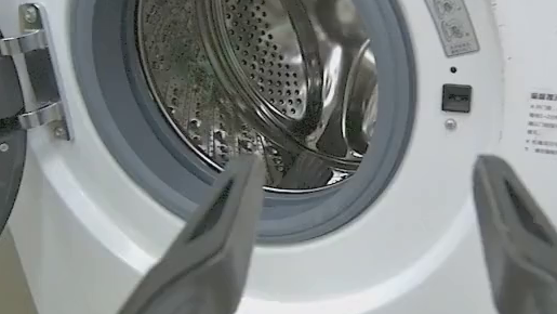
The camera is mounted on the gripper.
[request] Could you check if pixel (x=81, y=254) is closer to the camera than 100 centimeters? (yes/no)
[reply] yes
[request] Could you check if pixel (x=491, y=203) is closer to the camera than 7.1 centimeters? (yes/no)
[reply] no
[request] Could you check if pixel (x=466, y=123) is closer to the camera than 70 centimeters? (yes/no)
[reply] yes
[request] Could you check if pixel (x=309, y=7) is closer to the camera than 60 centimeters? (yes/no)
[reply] no
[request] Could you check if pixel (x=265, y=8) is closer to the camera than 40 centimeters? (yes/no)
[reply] no
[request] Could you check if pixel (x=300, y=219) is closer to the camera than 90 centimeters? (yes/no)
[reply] yes
